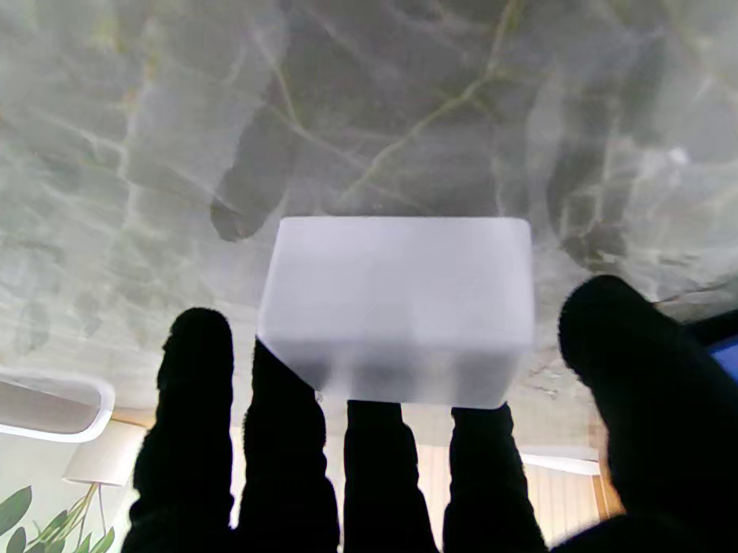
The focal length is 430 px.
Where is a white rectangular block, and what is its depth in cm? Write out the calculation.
Position in the image: (396, 313)
Endpoints: (260, 311), (534, 313)
Span in pixels = sqrt((534 - 260)^2 + (313 - 311)^2) = 274 px
True span ≈ 5.3 cm
Distance = focal length * true span / span in pixels = 430 * 5.3 / 274 = 8.3 cm
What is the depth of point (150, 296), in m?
0.153
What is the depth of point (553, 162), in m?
0.076
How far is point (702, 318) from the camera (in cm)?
12.5
